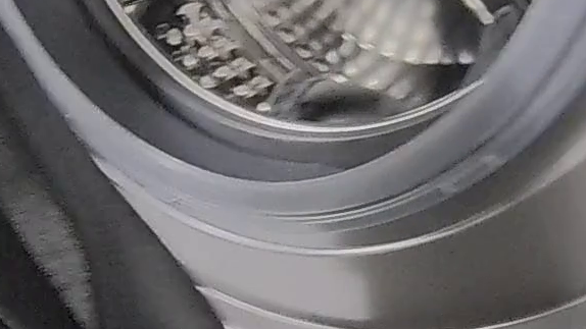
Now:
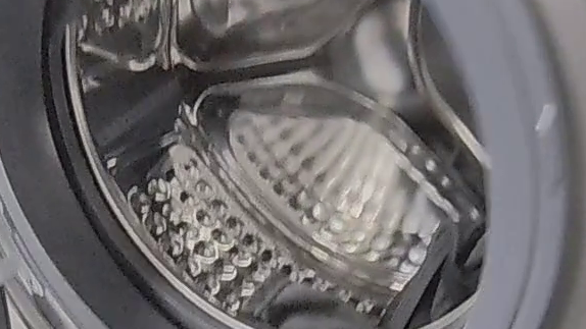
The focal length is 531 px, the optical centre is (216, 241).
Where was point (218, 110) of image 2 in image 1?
out of view
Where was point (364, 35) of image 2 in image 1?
out of view
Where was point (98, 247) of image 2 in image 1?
[96, 37]
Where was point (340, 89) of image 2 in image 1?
out of view
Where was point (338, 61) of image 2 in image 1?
out of view
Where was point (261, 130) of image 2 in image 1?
out of view
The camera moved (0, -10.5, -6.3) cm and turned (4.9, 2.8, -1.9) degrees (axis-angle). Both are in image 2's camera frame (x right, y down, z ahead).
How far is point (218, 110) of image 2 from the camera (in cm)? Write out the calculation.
In image 1: out of view, so can't triangulate
Depth: about 59.0 cm
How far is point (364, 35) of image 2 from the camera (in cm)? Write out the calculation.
In image 1: out of view, so can't triangulate
Depth: about 43.7 cm
